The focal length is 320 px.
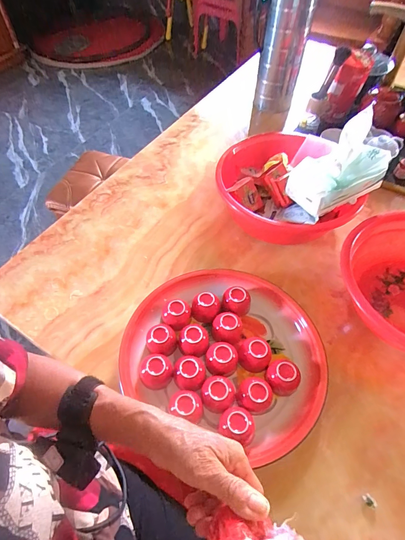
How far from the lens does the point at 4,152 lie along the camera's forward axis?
1.95 meters

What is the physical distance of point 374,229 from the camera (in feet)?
2.14

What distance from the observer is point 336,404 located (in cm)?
53.2

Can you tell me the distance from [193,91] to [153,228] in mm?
1832

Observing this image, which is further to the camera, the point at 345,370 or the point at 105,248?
the point at 105,248

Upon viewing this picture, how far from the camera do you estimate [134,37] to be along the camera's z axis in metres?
2.16

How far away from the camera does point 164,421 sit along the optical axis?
0.29 m

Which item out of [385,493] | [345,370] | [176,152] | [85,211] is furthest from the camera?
[176,152]

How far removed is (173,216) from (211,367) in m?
0.38

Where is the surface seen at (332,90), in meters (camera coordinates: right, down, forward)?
(0.357, -0.498, 0.929)

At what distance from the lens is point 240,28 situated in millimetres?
2236

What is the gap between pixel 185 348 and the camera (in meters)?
0.56

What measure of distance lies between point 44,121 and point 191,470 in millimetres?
2406

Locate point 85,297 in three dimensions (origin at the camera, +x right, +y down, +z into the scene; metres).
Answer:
(-0.237, 0.057, 0.639)

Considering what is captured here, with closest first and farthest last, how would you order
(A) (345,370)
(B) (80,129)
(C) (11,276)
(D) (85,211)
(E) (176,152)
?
(A) (345,370) → (C) (11,276) → (D) (85,211) → (E) (176,152) → (B) (80,129)

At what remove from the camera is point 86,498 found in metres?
0.35

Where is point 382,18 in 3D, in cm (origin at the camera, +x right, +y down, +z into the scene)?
(93.0, -130.3, 176.5)

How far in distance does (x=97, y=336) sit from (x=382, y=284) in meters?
0.56

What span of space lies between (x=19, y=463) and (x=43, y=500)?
0.03 m

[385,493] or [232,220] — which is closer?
[385,493]

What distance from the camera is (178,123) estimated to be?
975 mm

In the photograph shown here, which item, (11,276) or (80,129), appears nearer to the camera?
(11,276)

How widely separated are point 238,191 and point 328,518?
556 mm
